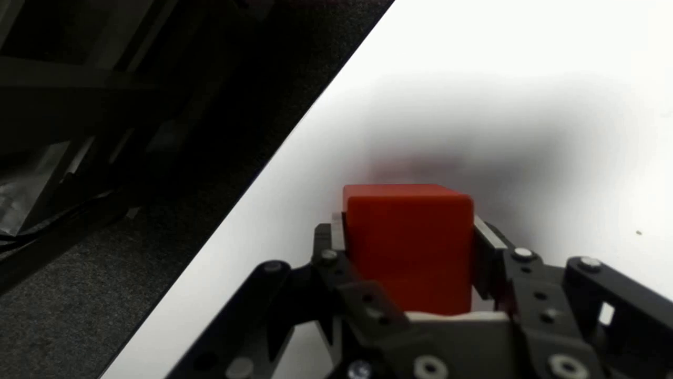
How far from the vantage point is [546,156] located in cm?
21.6

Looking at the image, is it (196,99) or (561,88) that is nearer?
(561,88)

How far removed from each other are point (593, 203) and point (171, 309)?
0.272 m

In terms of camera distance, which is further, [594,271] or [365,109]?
[365,109]

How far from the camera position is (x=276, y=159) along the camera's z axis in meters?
0.205

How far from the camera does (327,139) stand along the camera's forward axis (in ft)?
0.668

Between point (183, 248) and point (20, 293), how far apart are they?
0.474m

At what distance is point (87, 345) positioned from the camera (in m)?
1.068

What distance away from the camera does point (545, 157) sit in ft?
0.710

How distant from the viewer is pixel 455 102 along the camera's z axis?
204mm

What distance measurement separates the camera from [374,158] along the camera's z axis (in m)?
0.209

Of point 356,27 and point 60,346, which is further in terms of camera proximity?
point 60,346

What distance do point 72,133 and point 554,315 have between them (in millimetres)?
536

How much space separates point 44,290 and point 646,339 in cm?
130.3

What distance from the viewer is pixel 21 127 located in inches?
13.98

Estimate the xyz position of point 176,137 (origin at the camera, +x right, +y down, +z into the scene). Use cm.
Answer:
(-36.5, -12.3, 85.3)

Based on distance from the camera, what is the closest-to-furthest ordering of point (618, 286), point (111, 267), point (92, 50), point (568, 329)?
point (568, 329) → point (618, 286) → point (92, 50) → point (111, 267)

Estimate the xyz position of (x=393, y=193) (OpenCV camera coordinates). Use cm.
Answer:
(2.7, 0.2, 15.6)

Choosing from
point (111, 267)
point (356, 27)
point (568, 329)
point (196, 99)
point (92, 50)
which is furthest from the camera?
point (111, 267)

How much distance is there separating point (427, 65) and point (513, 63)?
0.049m

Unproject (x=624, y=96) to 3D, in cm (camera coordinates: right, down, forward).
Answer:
(17.1, -5.4, 21.0)

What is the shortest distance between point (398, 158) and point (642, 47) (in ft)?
0.494

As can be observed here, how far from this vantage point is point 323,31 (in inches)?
35.13
